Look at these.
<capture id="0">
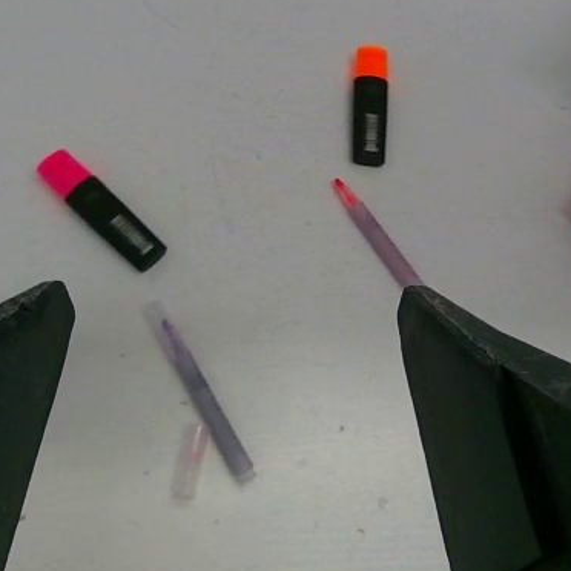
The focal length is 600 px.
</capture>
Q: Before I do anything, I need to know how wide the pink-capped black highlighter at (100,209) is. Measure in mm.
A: 26
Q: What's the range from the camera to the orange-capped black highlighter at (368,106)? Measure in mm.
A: 453
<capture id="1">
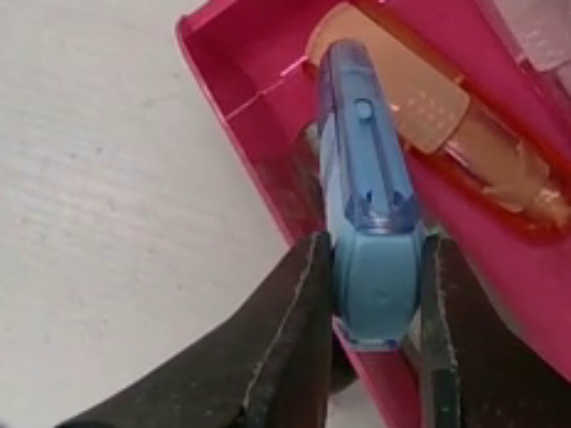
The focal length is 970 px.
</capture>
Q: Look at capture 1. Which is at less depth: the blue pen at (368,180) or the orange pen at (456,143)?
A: blue pen
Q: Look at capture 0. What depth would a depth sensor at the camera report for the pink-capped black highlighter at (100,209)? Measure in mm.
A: 396
